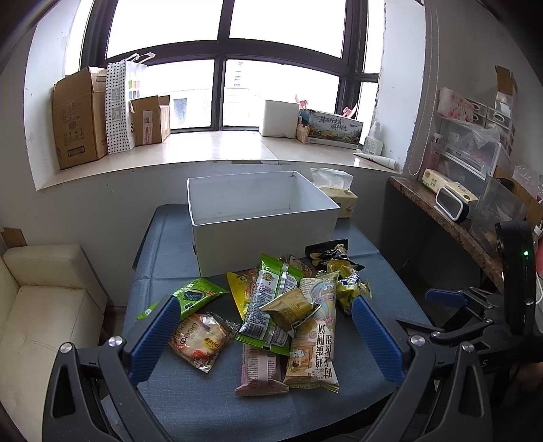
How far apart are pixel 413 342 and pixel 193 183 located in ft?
1.635

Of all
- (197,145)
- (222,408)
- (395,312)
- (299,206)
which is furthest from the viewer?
(197,145)

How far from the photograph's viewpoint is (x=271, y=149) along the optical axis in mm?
706

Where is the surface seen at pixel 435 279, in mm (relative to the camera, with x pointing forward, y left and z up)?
(1068, -1155, -301)

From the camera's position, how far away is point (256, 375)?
0.733ft

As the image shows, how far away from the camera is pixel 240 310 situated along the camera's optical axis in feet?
0.952

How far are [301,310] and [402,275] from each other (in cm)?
138.4

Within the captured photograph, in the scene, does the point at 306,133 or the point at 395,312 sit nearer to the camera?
the point at 395,312

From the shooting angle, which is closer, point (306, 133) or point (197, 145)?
point (197, 145)

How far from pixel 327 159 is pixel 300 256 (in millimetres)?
404

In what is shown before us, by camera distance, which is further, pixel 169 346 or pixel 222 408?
pixel 169 346

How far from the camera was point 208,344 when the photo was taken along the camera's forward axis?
0.261m

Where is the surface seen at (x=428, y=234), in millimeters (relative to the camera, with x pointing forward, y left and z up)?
(1065, -1048, 6)

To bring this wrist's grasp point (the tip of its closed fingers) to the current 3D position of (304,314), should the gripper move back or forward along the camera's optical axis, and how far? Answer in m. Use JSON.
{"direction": "forward", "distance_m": 0.132}

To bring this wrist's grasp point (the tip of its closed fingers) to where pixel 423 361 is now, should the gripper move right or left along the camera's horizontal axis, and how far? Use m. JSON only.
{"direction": "right", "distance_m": 0.058}

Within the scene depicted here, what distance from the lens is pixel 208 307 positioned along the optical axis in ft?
1.078

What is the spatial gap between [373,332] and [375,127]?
0.984 meters

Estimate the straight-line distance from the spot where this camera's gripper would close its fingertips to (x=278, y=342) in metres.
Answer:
0.175

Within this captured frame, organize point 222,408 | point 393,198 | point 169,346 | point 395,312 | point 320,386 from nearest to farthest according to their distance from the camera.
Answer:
point 222,408 < point 320,386 < point 169,346 < point 395,312 < point 393,198

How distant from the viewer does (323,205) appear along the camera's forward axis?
1.495ft

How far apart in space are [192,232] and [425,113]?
0.943m

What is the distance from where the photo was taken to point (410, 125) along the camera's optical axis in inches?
24.11

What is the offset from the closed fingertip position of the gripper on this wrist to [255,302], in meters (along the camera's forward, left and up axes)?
(0.154, 0.017, -0.059)

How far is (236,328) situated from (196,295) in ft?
0.275

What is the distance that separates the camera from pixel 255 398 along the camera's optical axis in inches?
8.50

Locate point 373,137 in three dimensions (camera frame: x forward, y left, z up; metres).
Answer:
(0.800, -0.489, 0.454)

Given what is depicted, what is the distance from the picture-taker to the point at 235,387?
0.746ft
